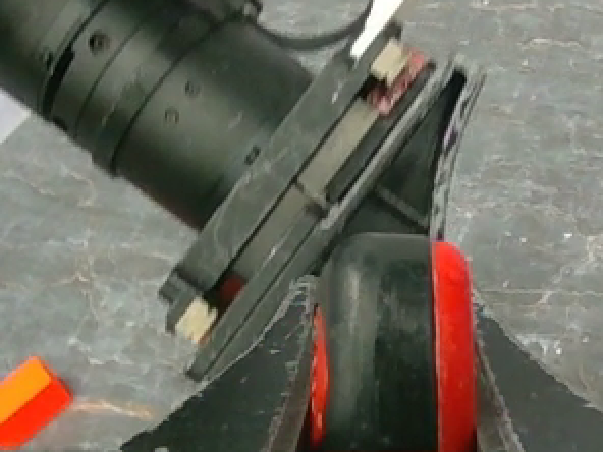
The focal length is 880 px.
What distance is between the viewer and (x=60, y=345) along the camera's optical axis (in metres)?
0.586

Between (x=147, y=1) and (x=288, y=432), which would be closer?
(x=288, y=432)

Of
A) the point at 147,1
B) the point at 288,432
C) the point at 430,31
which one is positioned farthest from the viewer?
the point at 430,31

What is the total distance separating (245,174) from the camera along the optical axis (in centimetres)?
22.4

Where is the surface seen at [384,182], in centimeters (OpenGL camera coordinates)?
(2.1, 1.1, -21.3)

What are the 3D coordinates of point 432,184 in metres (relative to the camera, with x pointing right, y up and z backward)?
(0.033, 0.010, -0.216)

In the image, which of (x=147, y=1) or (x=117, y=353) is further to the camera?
(x=117, y=353)

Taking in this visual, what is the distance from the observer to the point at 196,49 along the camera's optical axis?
23.1 cm

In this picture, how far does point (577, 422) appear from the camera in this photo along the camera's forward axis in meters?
0.082

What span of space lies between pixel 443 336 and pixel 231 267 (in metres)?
0.129

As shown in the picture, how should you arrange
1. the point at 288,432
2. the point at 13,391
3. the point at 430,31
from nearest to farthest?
the point at 288,432 < the point at 13,391 < the point at 430,31

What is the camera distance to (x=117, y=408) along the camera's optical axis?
538 mm

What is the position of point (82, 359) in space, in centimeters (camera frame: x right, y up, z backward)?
(-13.4, -8.3, -57.1)

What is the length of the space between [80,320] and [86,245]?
64mm

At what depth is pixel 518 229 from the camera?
520 millimetres

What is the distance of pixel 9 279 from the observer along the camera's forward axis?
639 mm

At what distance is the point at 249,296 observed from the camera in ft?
0.688

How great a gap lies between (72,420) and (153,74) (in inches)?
14.30

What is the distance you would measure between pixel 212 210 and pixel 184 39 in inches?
1.77

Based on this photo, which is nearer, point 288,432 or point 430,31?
point 288,432

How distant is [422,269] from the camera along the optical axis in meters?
0.095

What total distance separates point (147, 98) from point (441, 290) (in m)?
0.151

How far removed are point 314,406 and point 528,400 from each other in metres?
0.023
